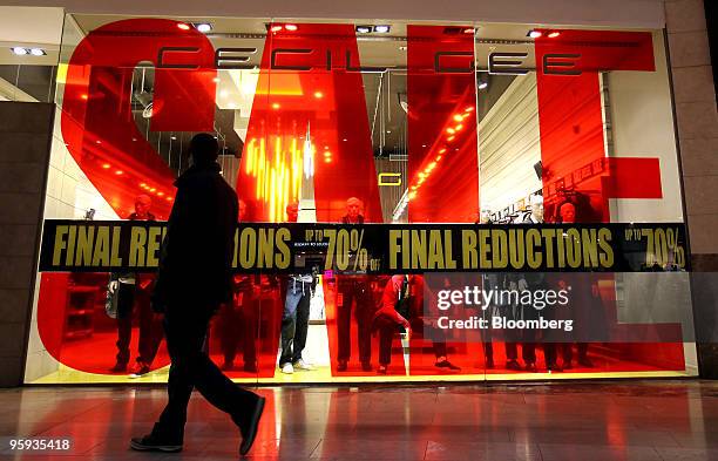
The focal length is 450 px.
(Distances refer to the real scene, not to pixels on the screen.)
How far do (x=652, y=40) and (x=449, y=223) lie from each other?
2.46 m

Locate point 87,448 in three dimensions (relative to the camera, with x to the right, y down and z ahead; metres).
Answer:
(-1.19, 0.95, 1.97)

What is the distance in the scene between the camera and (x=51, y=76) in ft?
12.2

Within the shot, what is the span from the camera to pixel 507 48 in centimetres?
404

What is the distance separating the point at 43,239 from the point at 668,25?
541 cm

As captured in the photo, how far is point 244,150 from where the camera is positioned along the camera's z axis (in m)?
3.87

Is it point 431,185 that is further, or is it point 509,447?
point 431,185

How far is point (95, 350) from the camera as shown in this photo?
3.51 metres

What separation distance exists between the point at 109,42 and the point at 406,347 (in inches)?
141

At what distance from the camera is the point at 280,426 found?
2.35 meters

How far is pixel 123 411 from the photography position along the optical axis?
8.77 ft

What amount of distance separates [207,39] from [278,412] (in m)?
3.14

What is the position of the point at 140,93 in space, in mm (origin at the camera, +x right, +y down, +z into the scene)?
(-1881, -1180, 3885)

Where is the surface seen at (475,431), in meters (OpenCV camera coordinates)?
(0.58, 1.00, 2.26)

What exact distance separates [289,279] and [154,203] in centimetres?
126

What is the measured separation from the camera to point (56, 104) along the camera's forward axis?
3.63 metres

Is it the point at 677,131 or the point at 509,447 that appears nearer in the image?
the point at 509,447

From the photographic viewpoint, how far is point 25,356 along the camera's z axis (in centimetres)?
335

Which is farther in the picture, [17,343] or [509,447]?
[17,343]

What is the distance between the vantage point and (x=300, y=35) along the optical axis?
394 centimetres

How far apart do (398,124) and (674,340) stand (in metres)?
2.88
